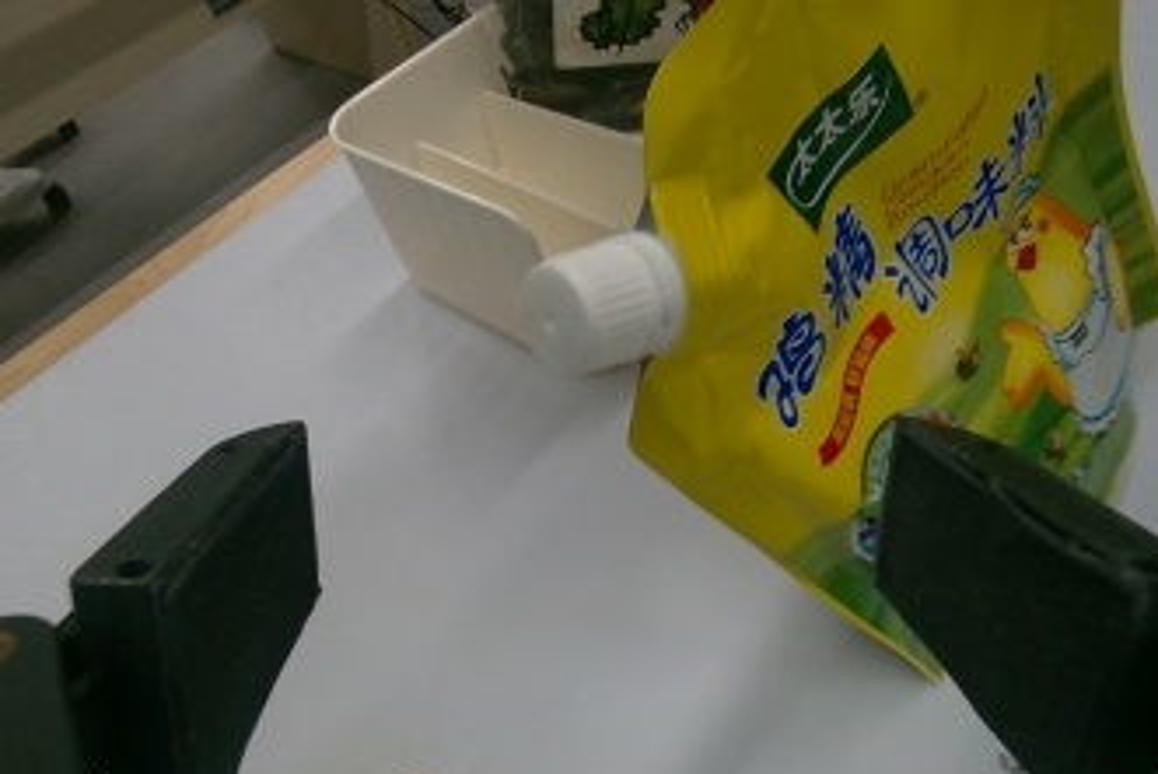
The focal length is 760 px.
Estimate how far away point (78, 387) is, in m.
0.384
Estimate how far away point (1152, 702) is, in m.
0.061
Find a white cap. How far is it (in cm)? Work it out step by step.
Pixel: (603, 292)
Opposite edges: (528, 322), (680, 284)
Apparent span = √((680 − 528)² + (322 − 284)²) = 157 px
Actual span ≈ 2.6 cm
Depth = focal length × actual span ÷ apparent span = 760 × 2.6 ÷ 157 = 12.6 cm
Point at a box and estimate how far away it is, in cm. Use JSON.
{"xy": [498, 183], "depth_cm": 32.3}
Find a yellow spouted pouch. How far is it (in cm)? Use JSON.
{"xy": [900, 208], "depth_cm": 16.8}
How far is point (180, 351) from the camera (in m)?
0.386
